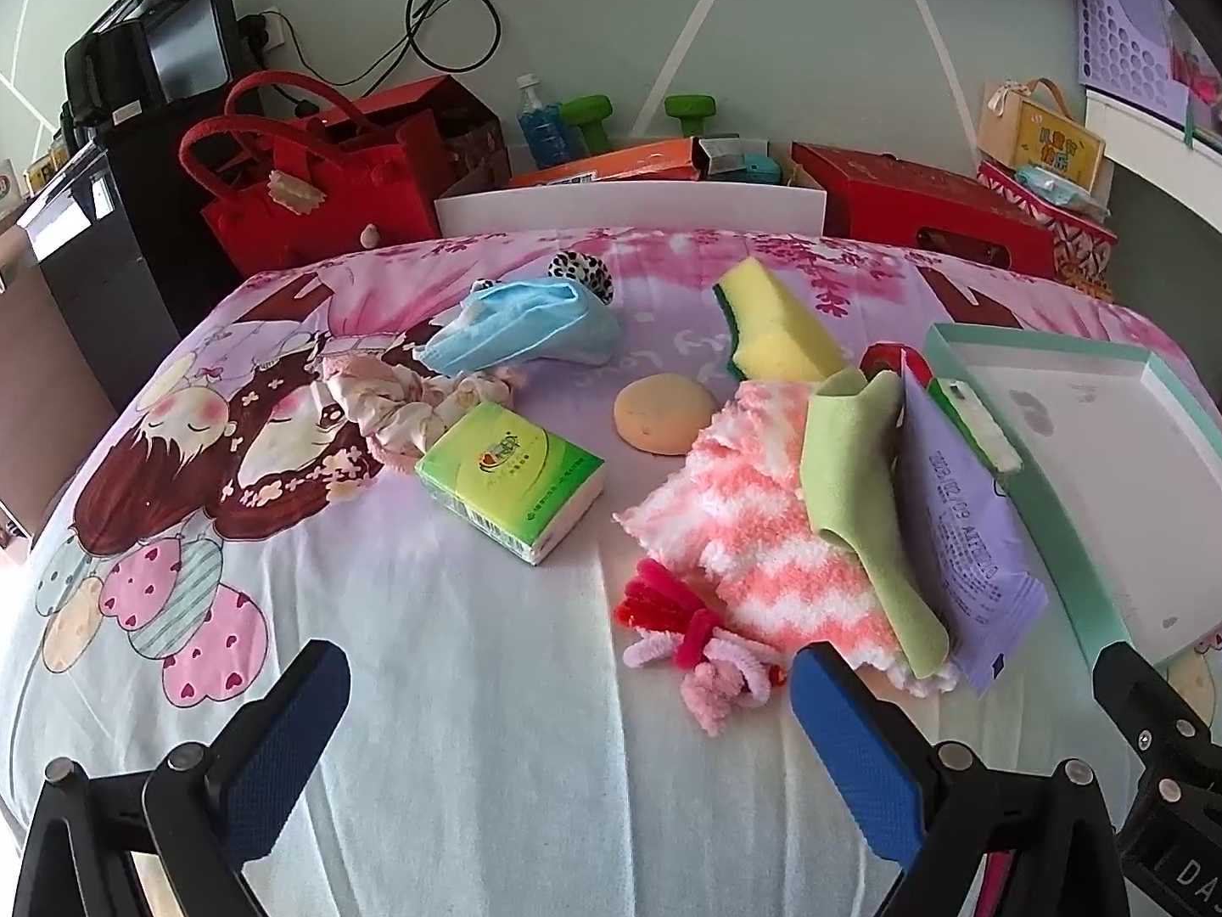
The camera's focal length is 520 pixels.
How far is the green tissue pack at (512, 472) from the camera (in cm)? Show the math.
Physical span ≈ 4.8 cm
Endpoints: (475, 525), (544, 429)
Apparent span = √((544 - 475)² + (525 - 429)²) = 118 px
Distance from the camera = focal length × physical span / apparent span = 520 × 4.8 / 118 = 21.2 cm
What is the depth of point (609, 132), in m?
0.65
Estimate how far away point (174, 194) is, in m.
0.42
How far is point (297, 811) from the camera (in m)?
0.14
